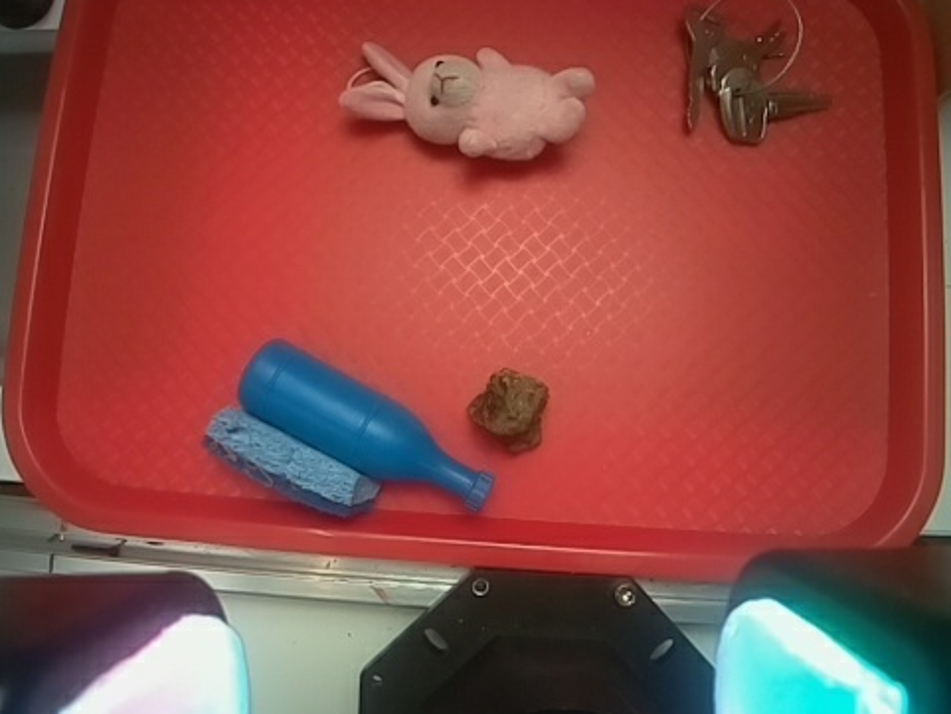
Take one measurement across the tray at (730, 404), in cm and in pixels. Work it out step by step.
Physical span: about 41.4 cm
Edge pixels: (29, 202), (941, 266)
Apparent span = sqrt((941 - 29)^2 + (266 - 202)^2) = 914 px
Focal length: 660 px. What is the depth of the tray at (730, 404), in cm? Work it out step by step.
Depth = focal length * physical span / apparent span = 660 * 41.4 / 914 = 29.9 cm
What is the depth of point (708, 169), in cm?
30.0
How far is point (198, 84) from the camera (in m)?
0.306
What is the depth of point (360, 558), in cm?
28.4
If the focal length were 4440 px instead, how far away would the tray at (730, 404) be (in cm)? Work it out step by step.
Depth = focal length * physical span / apparent span = 4440 * 41.4 / 914 = 201.1 cm
